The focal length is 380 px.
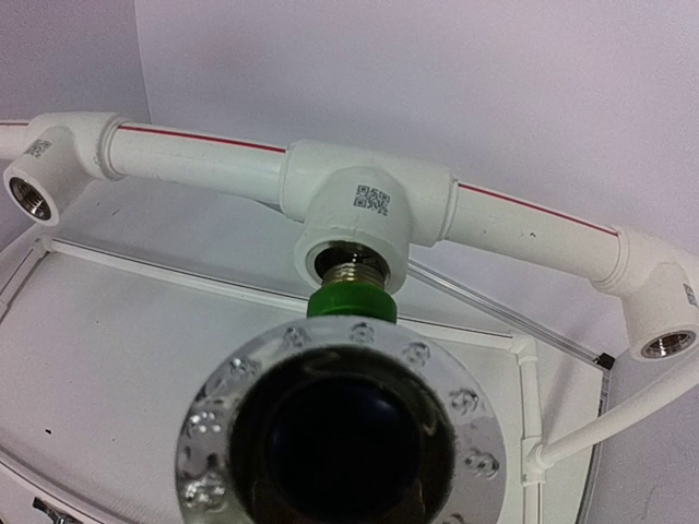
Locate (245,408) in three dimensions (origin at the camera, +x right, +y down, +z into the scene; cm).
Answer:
(-1.8, 2.7, 6.4)

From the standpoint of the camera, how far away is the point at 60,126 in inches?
5.43

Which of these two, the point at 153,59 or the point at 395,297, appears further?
the point at 153,59

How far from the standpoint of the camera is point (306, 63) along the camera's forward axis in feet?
1.729

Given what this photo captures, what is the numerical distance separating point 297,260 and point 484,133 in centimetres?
42.9

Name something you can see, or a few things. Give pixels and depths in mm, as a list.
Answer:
- tee socket [366,206]: 117 mm
- end elbow [661,317]: 118 mm

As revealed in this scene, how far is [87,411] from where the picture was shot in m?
0.409

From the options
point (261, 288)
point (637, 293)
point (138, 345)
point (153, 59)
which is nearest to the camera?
point (637, 293)

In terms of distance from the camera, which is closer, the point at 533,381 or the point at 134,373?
the point at 134,373

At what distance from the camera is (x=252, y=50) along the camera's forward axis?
0.555 metres

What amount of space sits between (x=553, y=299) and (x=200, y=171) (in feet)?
1.957

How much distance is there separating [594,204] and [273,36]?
1.768ft

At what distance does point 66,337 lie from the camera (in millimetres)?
472

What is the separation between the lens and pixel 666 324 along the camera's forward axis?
115mm

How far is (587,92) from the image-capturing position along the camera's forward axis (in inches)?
13.73

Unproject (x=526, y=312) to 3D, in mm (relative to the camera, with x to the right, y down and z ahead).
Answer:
(330, 89, 612)

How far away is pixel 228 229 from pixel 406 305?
0.340m

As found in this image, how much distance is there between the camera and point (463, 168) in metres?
0.511
